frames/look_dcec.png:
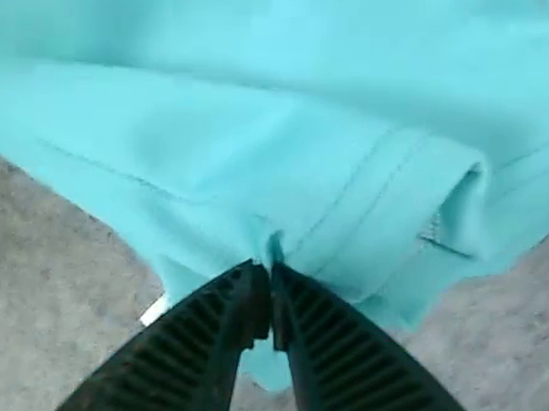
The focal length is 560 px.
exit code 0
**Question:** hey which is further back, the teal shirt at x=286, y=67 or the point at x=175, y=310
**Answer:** the teal shirt at x=286, y=67

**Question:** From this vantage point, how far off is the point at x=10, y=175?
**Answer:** about 19.4 centimeters

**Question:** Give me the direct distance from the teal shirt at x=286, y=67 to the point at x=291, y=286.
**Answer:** about 6.9 centimeters

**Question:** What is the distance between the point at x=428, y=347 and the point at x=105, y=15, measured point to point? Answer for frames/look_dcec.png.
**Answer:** about 16.0 centimeters

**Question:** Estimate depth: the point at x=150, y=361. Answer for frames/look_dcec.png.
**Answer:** about 9.9 centimeters

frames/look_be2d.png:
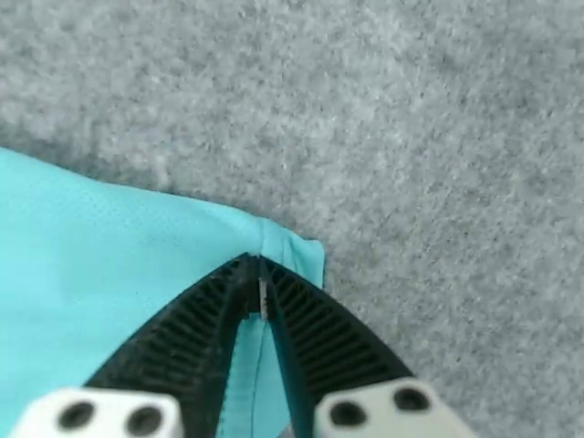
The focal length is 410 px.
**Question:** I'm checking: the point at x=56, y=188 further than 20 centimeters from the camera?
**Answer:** no

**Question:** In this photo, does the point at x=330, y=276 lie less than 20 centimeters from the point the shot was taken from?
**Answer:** yes

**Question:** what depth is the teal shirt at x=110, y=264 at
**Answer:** about 11.7 centimeters

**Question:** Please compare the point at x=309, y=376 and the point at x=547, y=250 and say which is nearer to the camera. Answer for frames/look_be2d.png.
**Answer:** the point at x=309, y=376

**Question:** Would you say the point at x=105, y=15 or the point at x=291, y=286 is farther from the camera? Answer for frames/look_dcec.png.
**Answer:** the point at x=105, y=15

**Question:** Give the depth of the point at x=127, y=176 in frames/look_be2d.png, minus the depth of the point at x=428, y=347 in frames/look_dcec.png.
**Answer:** -9.1 centimeters

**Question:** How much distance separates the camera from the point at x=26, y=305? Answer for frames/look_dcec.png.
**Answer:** about 22.0 centimeters

